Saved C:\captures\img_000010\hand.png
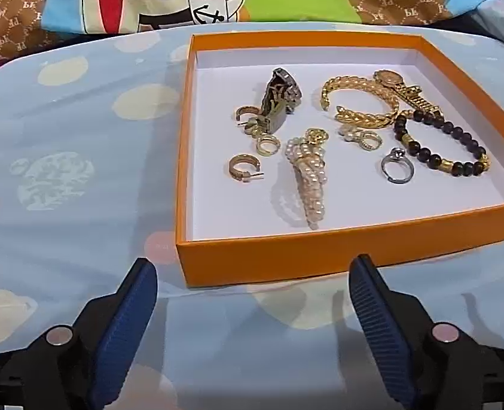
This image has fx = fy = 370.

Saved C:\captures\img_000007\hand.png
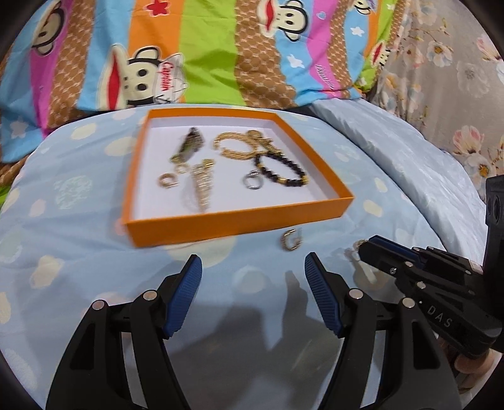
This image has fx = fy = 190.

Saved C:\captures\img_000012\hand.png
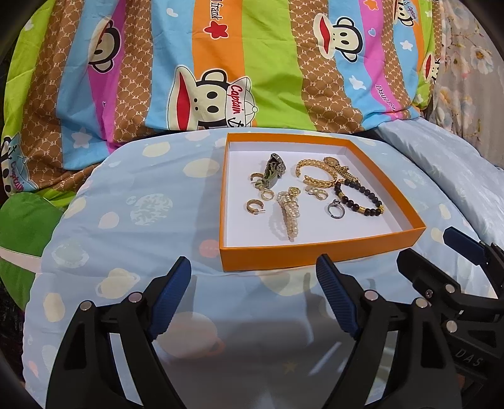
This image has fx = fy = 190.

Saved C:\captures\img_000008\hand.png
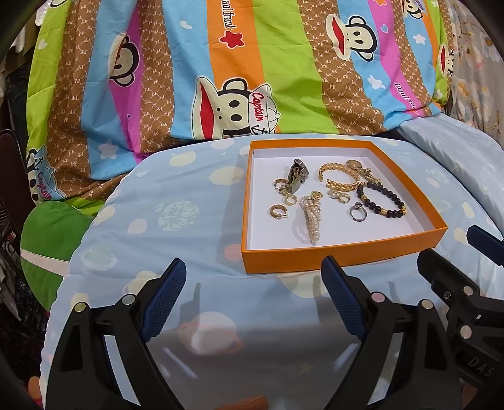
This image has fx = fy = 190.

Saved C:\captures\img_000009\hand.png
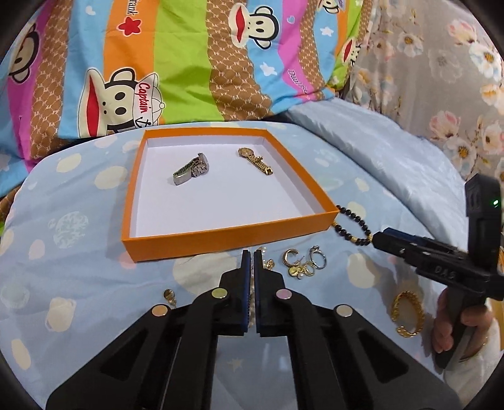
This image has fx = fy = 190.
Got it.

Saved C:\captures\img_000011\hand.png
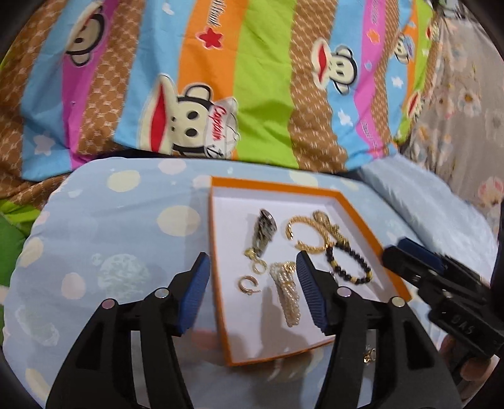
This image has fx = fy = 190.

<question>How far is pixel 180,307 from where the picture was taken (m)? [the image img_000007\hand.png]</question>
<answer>~0.078 m</answer>
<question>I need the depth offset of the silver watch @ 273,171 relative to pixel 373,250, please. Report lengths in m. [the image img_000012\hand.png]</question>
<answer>~0.087 m</answer>
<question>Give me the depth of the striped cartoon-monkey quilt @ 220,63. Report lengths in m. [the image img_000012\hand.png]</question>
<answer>~0.374 m</answer>
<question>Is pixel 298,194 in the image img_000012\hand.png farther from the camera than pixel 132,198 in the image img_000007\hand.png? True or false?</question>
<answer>true</answer>
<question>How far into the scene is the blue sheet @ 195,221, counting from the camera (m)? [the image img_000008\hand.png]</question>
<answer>~0.206 m</answer>
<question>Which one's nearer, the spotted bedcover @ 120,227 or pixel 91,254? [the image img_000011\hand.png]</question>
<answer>pixel 91,254</answer>
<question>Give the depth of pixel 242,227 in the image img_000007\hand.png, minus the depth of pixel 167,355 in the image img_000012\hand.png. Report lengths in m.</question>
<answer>0.059 m</answer>
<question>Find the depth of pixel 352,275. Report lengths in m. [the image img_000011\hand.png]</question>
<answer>~0.200 m</answer>
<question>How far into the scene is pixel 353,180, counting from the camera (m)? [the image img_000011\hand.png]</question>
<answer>~0.479 m</answer>
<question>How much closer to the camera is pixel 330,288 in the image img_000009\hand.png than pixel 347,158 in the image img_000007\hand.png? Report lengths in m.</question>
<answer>0.160 m</answer>
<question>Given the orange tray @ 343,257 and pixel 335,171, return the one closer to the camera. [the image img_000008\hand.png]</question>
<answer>the orange tray @ 343,257</answer>
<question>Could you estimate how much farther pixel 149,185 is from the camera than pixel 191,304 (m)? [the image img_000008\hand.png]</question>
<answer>~0.137 m</answer>
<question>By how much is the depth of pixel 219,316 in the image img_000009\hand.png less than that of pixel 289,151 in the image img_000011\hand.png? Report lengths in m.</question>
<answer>0.384 m</answer>
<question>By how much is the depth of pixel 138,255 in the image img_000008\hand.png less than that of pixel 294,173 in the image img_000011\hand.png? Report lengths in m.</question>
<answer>0.193 m</answer>
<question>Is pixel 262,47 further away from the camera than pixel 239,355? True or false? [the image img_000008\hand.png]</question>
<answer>true</answer>
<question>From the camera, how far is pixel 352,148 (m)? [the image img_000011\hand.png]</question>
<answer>~0.460 m</answer>
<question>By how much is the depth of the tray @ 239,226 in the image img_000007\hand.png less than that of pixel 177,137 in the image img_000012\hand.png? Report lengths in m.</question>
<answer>0.184 m</answer>
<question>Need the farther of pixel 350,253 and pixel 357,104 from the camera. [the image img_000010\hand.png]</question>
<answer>pixel 357,104</answer>
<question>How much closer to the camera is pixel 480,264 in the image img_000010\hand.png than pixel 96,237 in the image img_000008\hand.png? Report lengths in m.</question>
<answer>0.037 m</answer>
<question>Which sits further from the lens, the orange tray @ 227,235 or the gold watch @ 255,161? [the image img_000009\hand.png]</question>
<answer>the gold watch</answer>
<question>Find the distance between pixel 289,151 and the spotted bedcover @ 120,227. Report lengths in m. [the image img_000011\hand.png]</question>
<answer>~0.392 m</answer>
